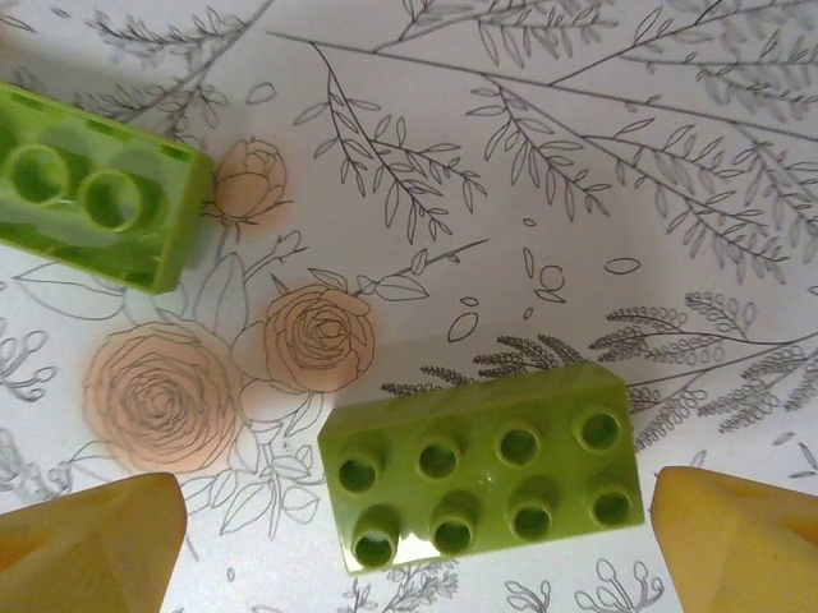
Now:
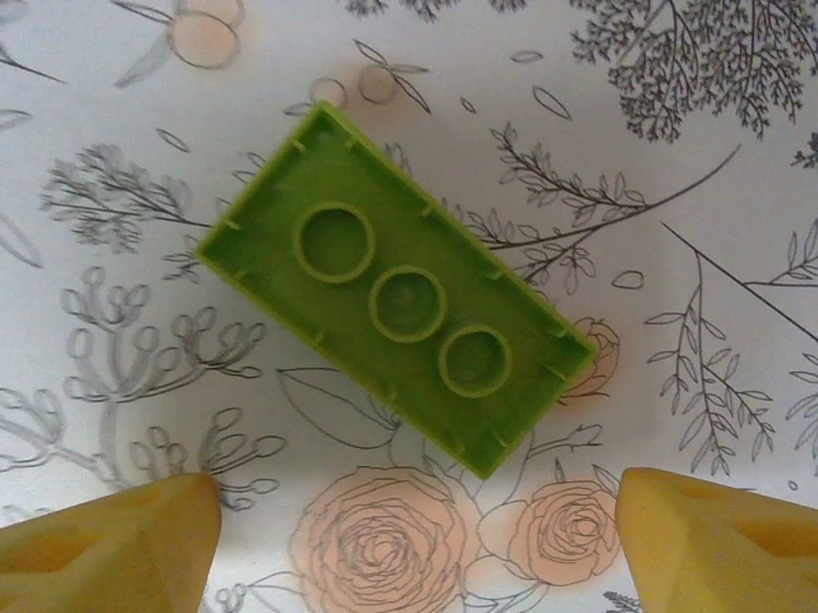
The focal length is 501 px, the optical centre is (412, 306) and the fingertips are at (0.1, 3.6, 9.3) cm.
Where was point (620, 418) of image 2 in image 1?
[314, 218]
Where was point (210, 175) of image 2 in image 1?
out of view
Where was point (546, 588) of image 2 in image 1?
[321, 397]
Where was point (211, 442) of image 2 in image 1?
out of view
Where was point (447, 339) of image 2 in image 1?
[80, 190]
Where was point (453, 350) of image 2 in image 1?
[90, 199]
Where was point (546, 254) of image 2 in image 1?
[178, 103]
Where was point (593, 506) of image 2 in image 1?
[328, 307]
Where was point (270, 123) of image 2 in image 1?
out of view
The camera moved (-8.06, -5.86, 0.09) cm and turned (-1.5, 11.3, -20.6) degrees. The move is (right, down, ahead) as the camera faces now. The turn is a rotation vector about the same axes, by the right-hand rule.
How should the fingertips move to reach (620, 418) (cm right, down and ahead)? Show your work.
In image 1: (314, 218)
Lens distortion: small
Corrected for the turn = (314, 218) rotated by (1.5, -11.3, 20.6) degrees = (250, 151)
Disparity in x = 250 - 620 = -370 px
Pixels from centre = 250 - 412 = -162 px
Depth = (focal length · move right - pixels from centre · move ahead) / disparity = (501 · (-8.06) - (-162) · 0.09) / (-370) = (-4038.06 - (-14.58)) / (-370) = -4023.48 / (-370) = 10.9 cm
Right of the camera = (x - centre x) · depth / focal length = (620 - 412) · 10.9 / 501 = 4.5 cm
Down from the camera = (y - centre y) · depth / focal length = (418 - 306) · 10.9 / 501 = 2.4 cm
From the fingertips = (right, down, depth) - fingertips = (4.5, 2.4, 10.9) - (0.1, 3.6, 9.3) = (4.4, -1.2, 1.6) cm
Would the fingertips close on that exact spot? no
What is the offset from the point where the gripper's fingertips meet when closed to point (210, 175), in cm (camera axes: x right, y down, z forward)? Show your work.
In image 1: out of view, so can't triangulate
Depth by eye ≈ 8.8 cm
Right of the camera = (x - centre x) · depth / focal length = (210 - 412) · 8.8 / 501 = -3.5 cm
Down from the camera = (y - centre y) · depth / focal length = (175 - 306) · 8.8 / 501 = -2.3 cm
From the fingertips = (right, down, depth) - fingertips = (-3.5, -2.3, 8.8) - (0.1, 3.6, 9.3) = (-3.6, -5.9, -0.5) cm
Would the fingertips close on that exact spot? no
